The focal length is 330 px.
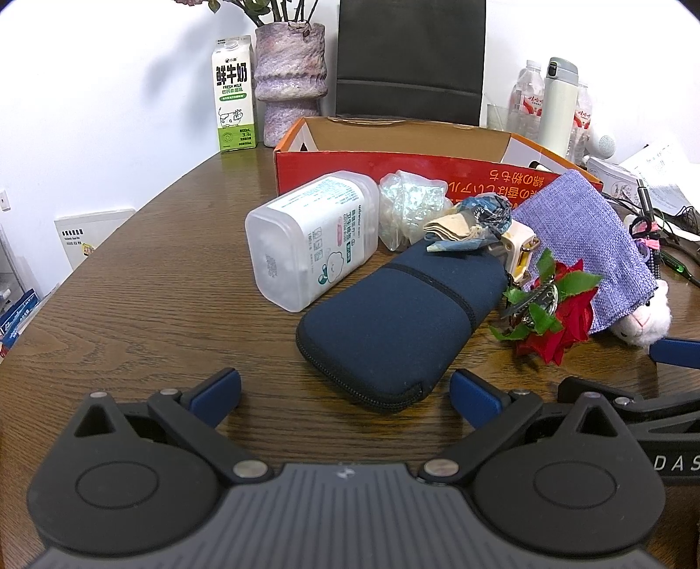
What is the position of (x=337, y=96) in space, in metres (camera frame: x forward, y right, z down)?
(0.480, -0.015, -0.329)

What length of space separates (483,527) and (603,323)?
17.1cm

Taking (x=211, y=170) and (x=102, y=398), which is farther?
(x=211, y=170)

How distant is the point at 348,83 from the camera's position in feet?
1.534

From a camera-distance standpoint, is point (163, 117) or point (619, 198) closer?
point (619, 198)

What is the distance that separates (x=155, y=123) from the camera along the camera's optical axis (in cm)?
60.7

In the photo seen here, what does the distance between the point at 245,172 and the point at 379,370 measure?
0.396m

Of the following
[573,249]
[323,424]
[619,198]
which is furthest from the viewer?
[619,198]

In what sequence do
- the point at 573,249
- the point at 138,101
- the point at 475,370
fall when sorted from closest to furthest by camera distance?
the point at 475,370 → the point at 573,249 → the point at 138,101

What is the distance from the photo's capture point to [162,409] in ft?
0.258

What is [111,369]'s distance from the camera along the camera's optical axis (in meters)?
0.153

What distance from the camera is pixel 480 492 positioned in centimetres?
4.9

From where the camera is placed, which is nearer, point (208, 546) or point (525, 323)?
point (208, 546)

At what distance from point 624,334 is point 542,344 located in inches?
3.25

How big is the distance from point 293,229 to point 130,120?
78.0 cm

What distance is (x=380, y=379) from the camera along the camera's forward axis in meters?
0.130

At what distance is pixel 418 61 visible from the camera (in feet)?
1.427

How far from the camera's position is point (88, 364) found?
0.506 ft

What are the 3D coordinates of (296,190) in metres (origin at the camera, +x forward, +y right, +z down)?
(0.184, -0.030, -0.060)

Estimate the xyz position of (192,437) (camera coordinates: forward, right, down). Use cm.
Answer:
(6.8, -3.8, 3.6)

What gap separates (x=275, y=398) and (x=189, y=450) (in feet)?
0.270

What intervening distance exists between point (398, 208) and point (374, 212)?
0.061 ft

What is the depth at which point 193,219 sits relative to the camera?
12.14 inches
